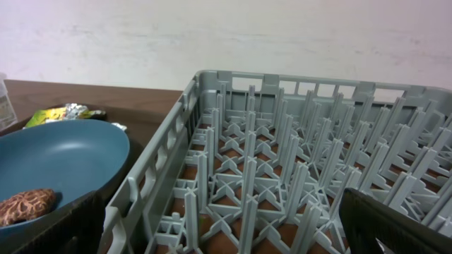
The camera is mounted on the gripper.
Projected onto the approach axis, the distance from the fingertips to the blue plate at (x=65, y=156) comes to 23.1 centimeters.
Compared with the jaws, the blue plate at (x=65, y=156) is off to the left.
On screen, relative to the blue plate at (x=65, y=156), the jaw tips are lower.
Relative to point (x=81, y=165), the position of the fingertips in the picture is lower.
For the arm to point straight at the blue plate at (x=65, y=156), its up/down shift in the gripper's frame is 12.0 centimeters down.
